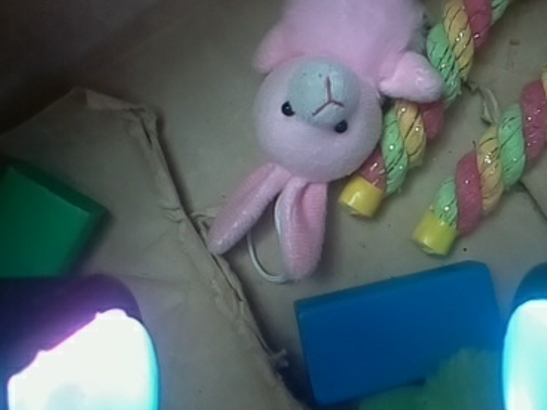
**Quick question, how long is the blue block at <373, 337>? Answer in centimeters. Round it. Just the number.**
6

**Does a 6 centimetres opening suffice to grasp the blue block at <373, 337> across its width?**
yes

**What depth would a depth sensor at the camera report for the blue block at <373, 337>? Answer in centimeters. Round it. Just the number.**
15

